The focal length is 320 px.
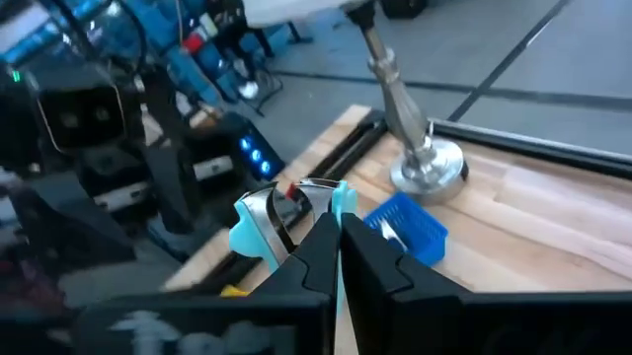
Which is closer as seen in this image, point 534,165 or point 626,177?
point 626,177

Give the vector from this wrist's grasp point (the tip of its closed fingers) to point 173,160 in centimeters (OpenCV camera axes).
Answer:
(-10.0, -2.8, 9.4)

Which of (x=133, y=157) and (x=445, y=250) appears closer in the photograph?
(x=133, y=157)

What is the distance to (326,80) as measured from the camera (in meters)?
3.41

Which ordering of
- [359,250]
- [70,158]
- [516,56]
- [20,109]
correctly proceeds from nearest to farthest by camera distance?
1. [359,250]
2. [70,158]
3. [20,109]
4. [516,56]

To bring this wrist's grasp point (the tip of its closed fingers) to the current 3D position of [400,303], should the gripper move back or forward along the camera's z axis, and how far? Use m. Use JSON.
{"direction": "back", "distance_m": 0.054}

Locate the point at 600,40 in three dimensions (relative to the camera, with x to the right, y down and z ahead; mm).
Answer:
(1661, -781, 1849)

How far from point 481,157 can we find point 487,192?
80 millimetres

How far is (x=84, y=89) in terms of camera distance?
194mm

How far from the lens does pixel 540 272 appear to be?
38.4 cm

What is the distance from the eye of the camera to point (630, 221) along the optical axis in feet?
1.23

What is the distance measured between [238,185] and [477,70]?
2419 millimetres

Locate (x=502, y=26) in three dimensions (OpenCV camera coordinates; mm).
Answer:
(1446, -1154, 2458)

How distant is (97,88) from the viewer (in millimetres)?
198

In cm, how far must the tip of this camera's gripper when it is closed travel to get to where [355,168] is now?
59.3

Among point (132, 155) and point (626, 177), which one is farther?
point (626, 177)

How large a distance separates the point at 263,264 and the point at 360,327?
1.899ft

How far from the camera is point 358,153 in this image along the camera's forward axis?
27.88 inches

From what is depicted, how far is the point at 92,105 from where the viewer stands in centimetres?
19.9

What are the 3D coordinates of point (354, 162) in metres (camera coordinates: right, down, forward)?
(0.085, -0.029, 0.705)

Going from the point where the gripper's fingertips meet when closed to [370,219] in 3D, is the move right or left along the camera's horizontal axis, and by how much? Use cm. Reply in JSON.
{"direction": "right", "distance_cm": 7.7}

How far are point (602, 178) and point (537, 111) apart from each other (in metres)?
1.57

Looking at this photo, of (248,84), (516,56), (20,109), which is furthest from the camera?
(248,84)

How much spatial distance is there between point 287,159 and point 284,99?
1.20 metres

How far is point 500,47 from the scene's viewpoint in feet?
7.48

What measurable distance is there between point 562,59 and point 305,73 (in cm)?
256.3

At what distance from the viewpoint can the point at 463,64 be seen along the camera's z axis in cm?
236.1
